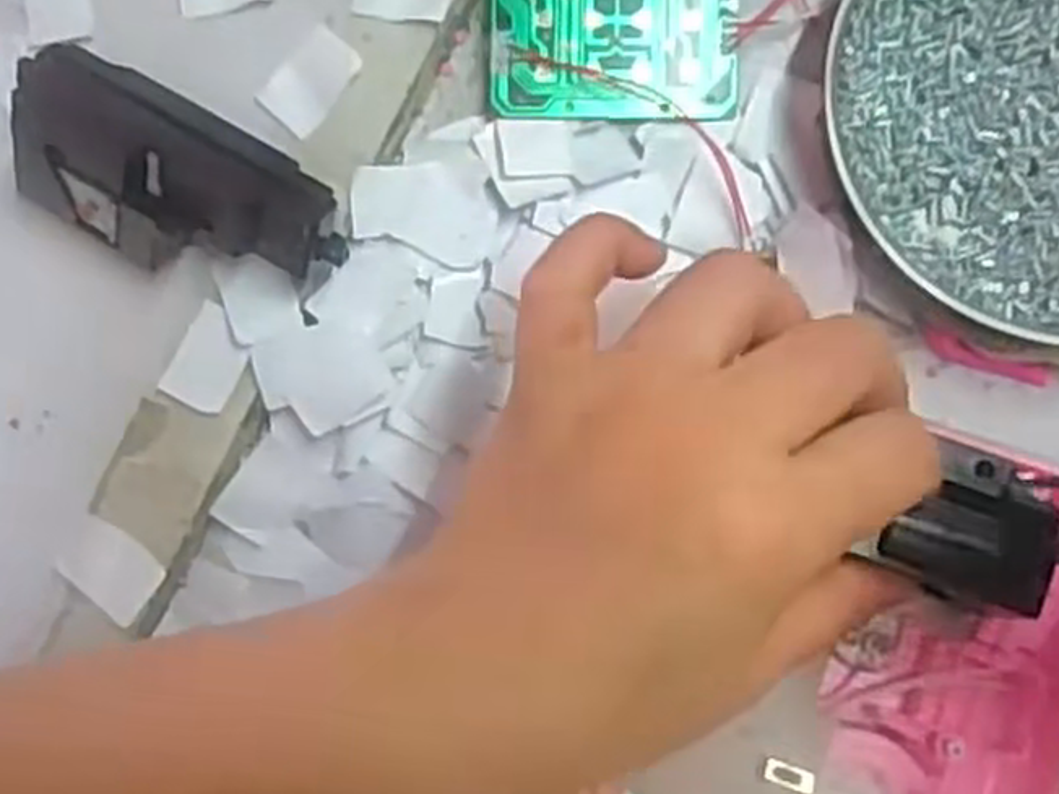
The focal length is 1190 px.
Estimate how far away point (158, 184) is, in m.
0.324
